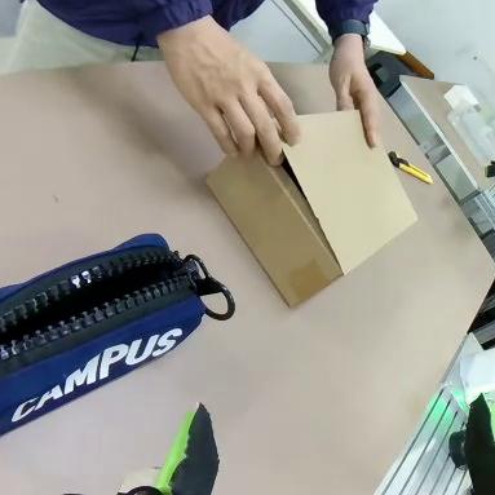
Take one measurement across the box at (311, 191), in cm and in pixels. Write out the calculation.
True size ≈ 14.3 cm
Edges: (286, 152), (358, 263)
Size in pixels = √((358 − 286)² + (263 − 152)²) = 132 px
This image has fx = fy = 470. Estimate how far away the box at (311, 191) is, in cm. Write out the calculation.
Depth = focal length × true size ÷ size in pixels = 470 × 14.3 ÷ 132 = 50.9 cm
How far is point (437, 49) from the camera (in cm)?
303.3
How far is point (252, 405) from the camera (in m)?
0.437
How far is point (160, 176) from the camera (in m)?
0.489
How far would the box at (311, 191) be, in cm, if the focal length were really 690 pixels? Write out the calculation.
Depth = focal length × true size ÷ size in pixels = 690 × 14.3 ÷ 132 = 74.8 cm
